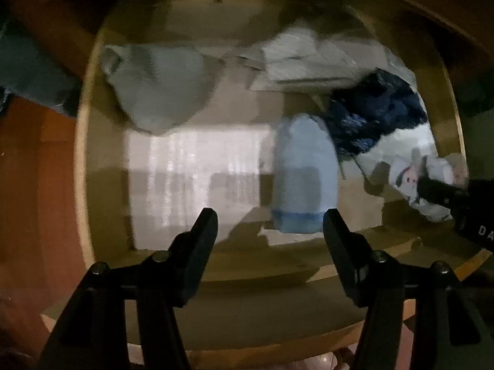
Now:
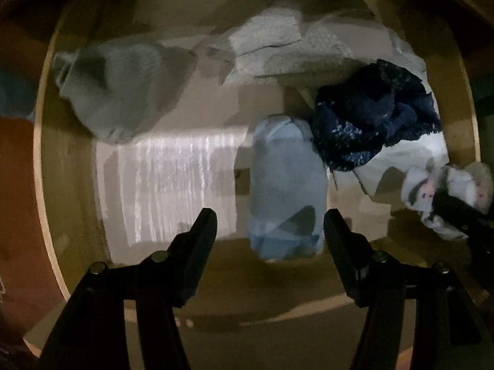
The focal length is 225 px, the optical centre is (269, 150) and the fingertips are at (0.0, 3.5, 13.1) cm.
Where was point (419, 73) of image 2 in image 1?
[408, 80]
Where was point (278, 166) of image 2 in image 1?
[300, 152]
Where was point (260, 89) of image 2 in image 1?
[282, 93]
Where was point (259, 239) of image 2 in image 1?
[281, 219]
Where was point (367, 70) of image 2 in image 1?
[368, 78]
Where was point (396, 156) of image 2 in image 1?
[392, 144]
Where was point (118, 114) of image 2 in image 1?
[161, 105]
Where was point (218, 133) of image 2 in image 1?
[245, 129]
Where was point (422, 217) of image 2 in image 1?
[409, 202]
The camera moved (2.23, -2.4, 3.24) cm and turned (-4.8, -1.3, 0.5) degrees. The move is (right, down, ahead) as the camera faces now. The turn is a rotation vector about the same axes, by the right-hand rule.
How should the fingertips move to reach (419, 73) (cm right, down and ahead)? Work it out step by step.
In image 1: (408, 80)
Lens distortion: too large to triangulate
Depth ≈ 18.2 cm
Right of the camera ≈ 15.2 cm
Down from the camera ≈ -7.9 cm
From the fingertips = (right, down, depth) - fingertips = (15.2, -7.9, 18.2) - (0.0, 3.5, 13.1) = (15.2, -11.4, 5.1) cm
Between the fingers? no
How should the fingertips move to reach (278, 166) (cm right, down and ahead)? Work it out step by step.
In image 1: (300, 152)
Lens distortion: small
Corrected for the turn = (300, 152) rotated by (4.8, 1.3, -0.5) degrees = (305, 133)
Shift in y = 133 - 166 = -33 px
Pixels from centre = 133 - 150 = -17 px
Depth = (focal length * move down - pixels from centre * move ahead) / shift = (225 * (-2.4) - (-17) * 3.24) / (-33) = (-540 - (-55.08)) / (-33) = -484.92 / (-33) = 14.7 cm
Right of the camera = (x - centre x) * depth / focal length = (278 - 269) * 14.7 / 225 = 0.6 cm
Down from the camera = (y - centre y) * depth / focal length = (166 - 150) * 14.7 / 225 = 1.0 cm
From the fingertips = (right, down, depth) - fingertips = (0.6, 1.0, 14.7) - (0.0, 3.5, 13.1) = (0.6, -2.5, 1.6) cm
Between the fingers? no
